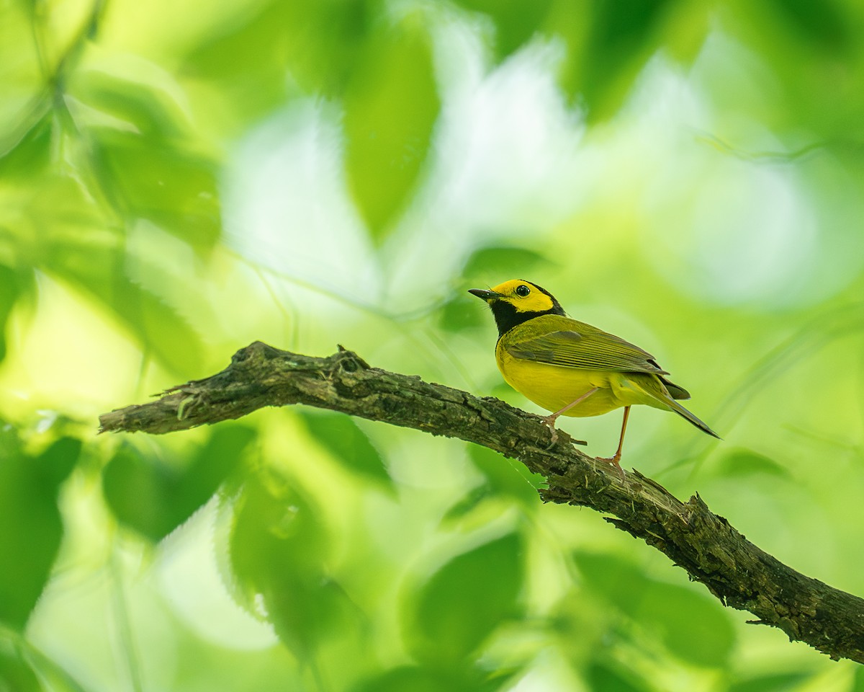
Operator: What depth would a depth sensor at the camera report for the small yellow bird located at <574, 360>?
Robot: Its depth is about 47.8 cm.
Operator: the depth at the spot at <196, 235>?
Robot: That's 41.3 cm.
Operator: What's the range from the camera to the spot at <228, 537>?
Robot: 35.8 cm.
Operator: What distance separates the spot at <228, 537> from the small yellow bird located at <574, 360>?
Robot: Roughly 18.0 cm in a straight line.
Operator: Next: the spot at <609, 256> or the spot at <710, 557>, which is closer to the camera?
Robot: That's the spot at <710, 557>.
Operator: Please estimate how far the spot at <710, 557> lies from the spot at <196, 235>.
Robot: They're about 21.8 cm apart.
